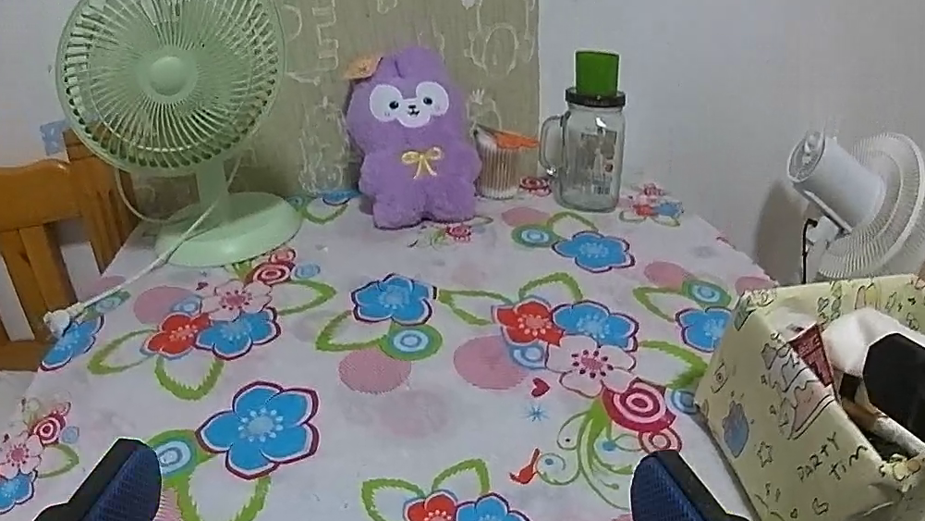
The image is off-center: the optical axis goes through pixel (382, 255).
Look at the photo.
If the camera's axes are x right, y down, z forward, what are the coordinates of the purple plush toy relative to the camera, in inches? -> (0.5, -7.2, 24.3)
camera frame is x right, y down, z forward. where is the white fan, in inches? -> (29.1, -5.4, 24.7)
